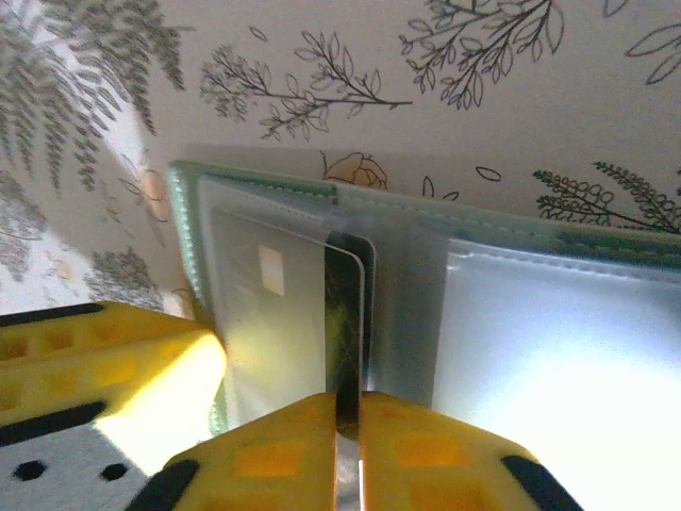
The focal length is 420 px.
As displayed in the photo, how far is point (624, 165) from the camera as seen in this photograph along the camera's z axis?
73mm

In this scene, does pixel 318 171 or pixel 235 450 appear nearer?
pixel 235 450

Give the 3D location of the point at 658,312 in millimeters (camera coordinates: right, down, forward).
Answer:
(55, 10, 71)

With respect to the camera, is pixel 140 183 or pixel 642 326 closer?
pixel 642 326

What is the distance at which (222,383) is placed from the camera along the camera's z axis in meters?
0.140

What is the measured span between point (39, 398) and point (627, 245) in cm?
12.8

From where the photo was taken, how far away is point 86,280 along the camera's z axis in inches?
6.79

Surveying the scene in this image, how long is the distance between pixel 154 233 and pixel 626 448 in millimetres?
142

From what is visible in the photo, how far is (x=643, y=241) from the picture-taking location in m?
0.073

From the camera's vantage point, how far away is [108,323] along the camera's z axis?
12.2cm

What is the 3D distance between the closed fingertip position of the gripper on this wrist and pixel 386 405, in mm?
14

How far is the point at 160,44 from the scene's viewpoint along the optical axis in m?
0.115

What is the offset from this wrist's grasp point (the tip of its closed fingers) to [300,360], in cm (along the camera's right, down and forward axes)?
(-1.2, -0.9, 1.4)

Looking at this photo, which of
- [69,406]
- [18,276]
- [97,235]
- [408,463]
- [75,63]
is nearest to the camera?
[408,463]

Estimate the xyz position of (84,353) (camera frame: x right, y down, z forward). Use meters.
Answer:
(-0.068, 0.026, 0.108)

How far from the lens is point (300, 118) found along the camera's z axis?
0.330ft

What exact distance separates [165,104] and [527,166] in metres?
0.100

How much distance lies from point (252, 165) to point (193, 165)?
22mm

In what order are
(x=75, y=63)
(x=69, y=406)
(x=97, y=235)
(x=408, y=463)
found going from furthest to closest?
(x=97, y=235) → (x=75, y=63) → (x=69, y=406) → (x=408, y=463)

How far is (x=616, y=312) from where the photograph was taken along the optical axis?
0.074 metres

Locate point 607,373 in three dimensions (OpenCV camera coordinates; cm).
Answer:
(5.0, 2.2, 7.8)

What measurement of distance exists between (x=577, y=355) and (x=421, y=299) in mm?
31

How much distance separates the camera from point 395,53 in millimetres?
86

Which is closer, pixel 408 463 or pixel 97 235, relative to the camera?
pixel 408 463

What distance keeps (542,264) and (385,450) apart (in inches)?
1.71

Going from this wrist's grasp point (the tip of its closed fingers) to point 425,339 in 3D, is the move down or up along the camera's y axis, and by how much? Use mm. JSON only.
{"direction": "up", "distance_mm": 17}

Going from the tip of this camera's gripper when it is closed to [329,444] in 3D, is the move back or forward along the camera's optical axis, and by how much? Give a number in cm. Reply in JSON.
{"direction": "back", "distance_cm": 2.5}
